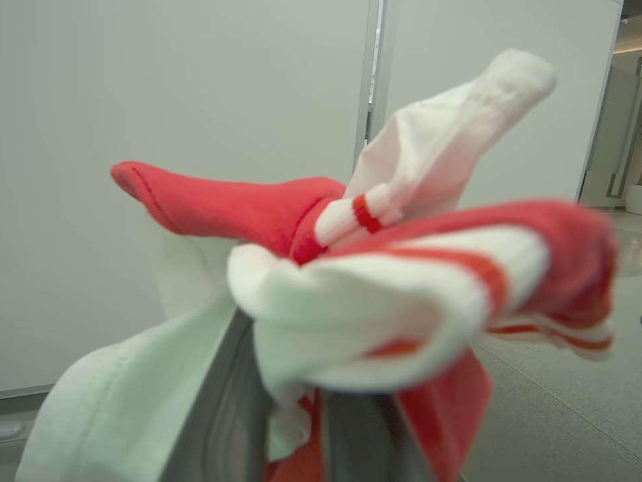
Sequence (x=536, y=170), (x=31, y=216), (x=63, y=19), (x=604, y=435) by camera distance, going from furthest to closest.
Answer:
(x=536, y=170) → (x=31, y=216) → (x=63, y=19) → (x=604, y=435)

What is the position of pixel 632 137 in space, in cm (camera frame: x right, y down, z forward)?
(373.2, -124.1, 409.4)

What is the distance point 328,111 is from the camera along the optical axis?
2.644ft

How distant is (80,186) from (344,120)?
620mm

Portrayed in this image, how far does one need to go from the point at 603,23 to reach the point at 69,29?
1647 millimetres

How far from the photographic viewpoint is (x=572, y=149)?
4.213ft

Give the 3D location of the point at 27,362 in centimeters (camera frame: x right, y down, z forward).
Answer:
(-64.1, 26.9, 63.9)

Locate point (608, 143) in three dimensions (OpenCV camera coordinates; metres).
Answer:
(3.314, -1.127, 3.956)

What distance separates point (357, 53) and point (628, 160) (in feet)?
16.398

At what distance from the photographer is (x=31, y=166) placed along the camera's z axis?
549 mm

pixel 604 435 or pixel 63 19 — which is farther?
pixel 63 19

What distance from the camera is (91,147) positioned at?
588mm

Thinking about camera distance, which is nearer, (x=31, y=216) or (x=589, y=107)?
(x=31, y=216)

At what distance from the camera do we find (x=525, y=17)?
101.0 cm

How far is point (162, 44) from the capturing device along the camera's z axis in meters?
0.594

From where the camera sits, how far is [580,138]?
1.288 m

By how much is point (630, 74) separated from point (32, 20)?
17.456 feet

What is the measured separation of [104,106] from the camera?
0.577 metres

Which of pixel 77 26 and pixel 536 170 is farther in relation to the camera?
pixel 536 170

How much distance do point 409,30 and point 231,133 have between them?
54.2 cm

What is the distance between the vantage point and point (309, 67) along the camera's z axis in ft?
2.465

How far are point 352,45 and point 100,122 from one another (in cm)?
59.6

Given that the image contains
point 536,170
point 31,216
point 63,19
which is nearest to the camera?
point 63,19
